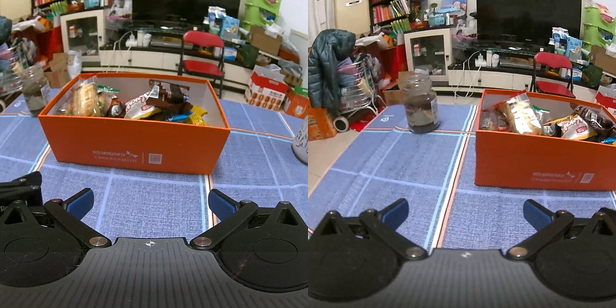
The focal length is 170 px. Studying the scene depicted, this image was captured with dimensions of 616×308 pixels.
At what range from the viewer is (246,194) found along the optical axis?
27.2 cm

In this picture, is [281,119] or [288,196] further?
[281,119]

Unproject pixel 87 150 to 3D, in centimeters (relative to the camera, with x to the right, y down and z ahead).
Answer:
(-10.7, -0.5, 26.9)

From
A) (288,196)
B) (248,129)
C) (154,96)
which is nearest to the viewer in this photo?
(154,96)

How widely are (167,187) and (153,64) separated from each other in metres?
1.37

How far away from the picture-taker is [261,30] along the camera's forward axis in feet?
3.49

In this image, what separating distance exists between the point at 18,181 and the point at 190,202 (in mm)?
230

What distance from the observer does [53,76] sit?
119.8cm

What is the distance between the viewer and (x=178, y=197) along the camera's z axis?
26.7cm

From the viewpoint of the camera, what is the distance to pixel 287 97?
1236 millimetres

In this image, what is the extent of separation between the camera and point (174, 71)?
4.554 ft

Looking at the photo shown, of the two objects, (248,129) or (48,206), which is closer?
(48,206)

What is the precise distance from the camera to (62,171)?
286 mm

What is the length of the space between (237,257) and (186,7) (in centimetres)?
182.1

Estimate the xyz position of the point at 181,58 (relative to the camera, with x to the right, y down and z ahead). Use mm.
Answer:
(198, -683, 1129)

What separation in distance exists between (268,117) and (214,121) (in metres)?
0.31

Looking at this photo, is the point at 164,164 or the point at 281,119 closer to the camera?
the point at 164,164

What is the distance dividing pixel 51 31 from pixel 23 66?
1.687 feet

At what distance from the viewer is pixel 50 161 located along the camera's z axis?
300mm

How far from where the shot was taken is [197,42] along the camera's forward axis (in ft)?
3.48

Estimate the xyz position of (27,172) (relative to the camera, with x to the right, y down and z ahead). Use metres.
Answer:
(-0.243, 0.037, 0.276)

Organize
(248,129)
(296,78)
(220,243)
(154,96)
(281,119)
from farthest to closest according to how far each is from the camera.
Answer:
(296,78) → (281,119) → (248,129) → (154,96) → (220,243)

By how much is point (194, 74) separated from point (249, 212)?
3.742 ft
